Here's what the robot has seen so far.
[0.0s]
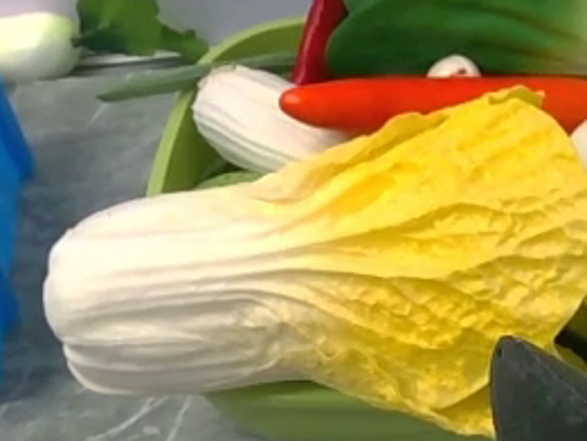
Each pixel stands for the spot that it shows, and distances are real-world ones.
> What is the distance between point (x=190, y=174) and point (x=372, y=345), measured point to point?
22.0cm
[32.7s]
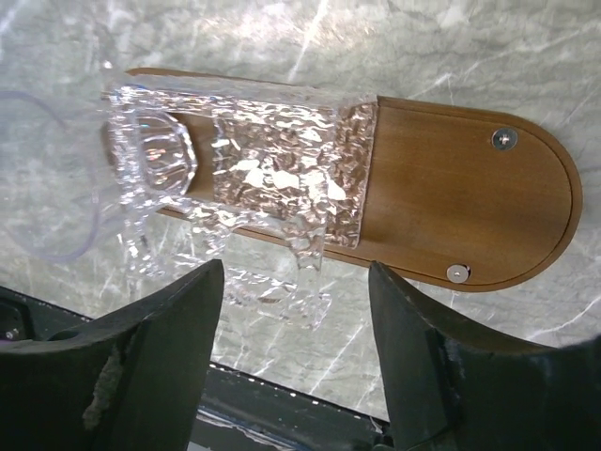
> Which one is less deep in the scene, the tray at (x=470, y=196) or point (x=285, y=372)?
the tray at (x=470, y=196)
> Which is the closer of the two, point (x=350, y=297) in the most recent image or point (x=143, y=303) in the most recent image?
point (x=143, y=303) in the most recent image
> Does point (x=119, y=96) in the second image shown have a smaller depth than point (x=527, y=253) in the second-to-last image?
yes
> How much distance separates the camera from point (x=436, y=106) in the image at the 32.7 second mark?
18.8cm
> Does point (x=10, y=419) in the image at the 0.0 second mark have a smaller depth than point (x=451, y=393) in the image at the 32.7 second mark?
no
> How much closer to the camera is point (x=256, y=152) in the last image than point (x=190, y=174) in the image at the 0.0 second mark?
34.9cm
